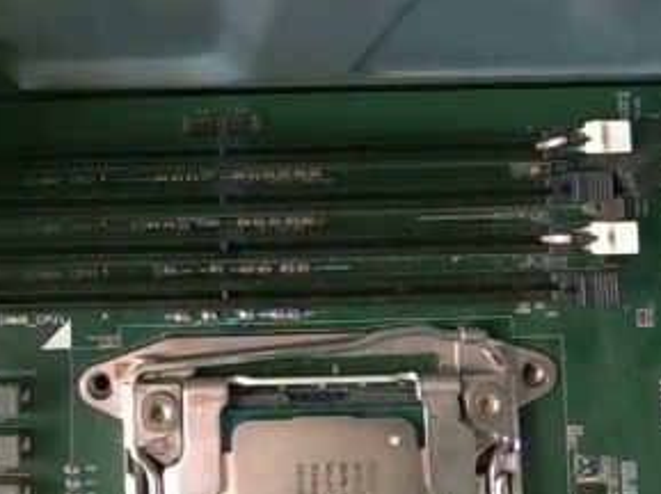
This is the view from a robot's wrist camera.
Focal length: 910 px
Going straight from the spot at (229, 337) to the thin lever rod located at (371, 339) covers 30 millimeters.
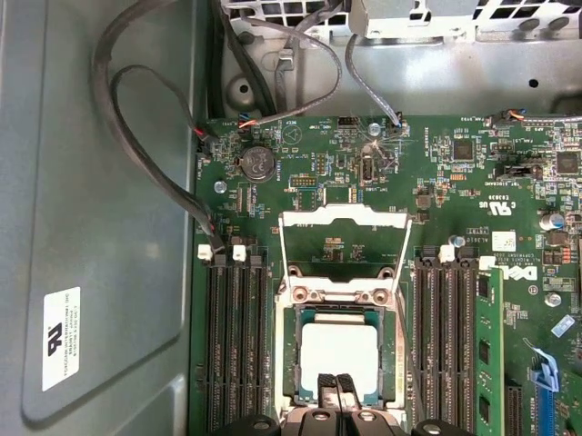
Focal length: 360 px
Going straight from the spot at (476, 312) to the small silvery-grey square cpu located at (338, 350) covers 80 millimeters.
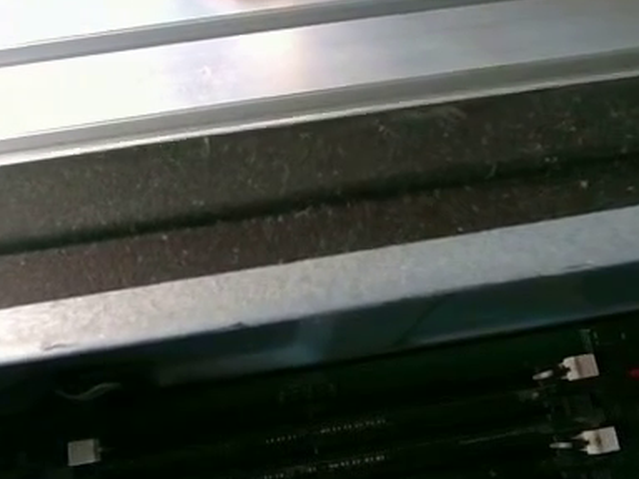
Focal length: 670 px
Going straight from the spot at (623, 54) to the case wall located at (285, 288) covers 254 millimeters.
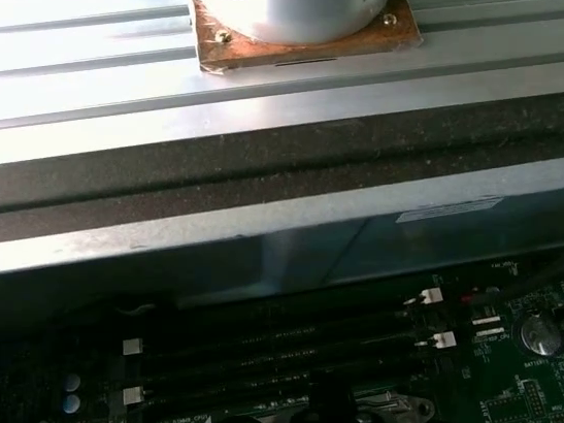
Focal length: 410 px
Going straight from the case wall located at (258, 213) to the spot at (560, 352) covers 211 millimeters.
